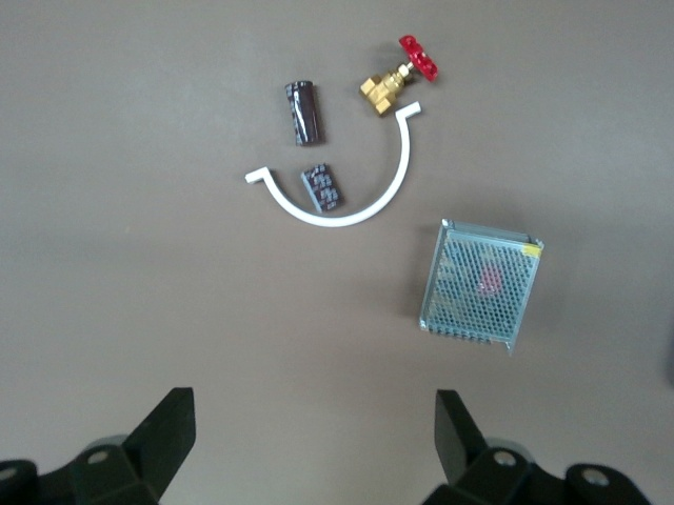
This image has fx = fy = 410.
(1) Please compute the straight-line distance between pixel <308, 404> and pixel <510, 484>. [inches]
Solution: 18.0
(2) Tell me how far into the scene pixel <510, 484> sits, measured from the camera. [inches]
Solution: 3.7
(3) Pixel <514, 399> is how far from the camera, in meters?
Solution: 0.504
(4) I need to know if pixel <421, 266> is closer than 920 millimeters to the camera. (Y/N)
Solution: Y
